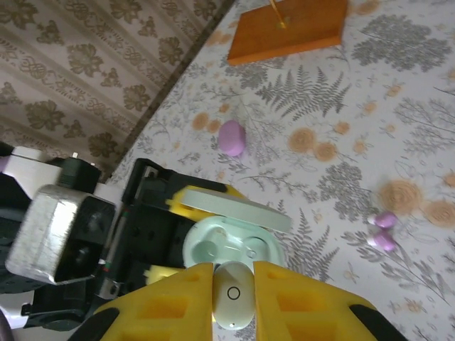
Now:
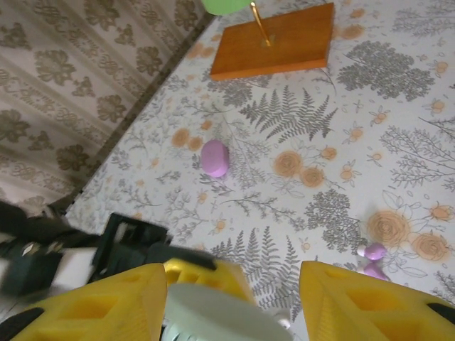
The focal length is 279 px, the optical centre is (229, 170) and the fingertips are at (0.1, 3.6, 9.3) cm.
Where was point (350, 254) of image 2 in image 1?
[361, 223]
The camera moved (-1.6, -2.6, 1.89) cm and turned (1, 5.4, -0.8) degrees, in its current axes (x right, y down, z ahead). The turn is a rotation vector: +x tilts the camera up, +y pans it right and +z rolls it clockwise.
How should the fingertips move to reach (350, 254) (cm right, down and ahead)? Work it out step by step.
In image 1: (361, 223)
Lens distortion: small
Corrected for the turn = (361, 223) rotated by (-1, -5.4, 0.8) degrees = (330, 228)
Disparity in y = 228 - 254 = -26 px
Pixels from centre = 228 - 170 = 58 px
Depth = (focal length * move down - pixels from centre * move ahead) / disparity = (279 * (-2.6) - 58 * 1.89) / (-26) = (-725.4 - 109.62) / (-26) = -835.02 / (-26) = 32.1 cm
Right of the camera: about 14.1 cm
Down from the camera: about 9.8 cm
From the fingertips = (right, down, depth) - fingertips = (14.1, 9.8, 32.1) - (0.1, 3.6, 9.3) = (14.0, 6.2, 22.8) cm
Between the fingers? no
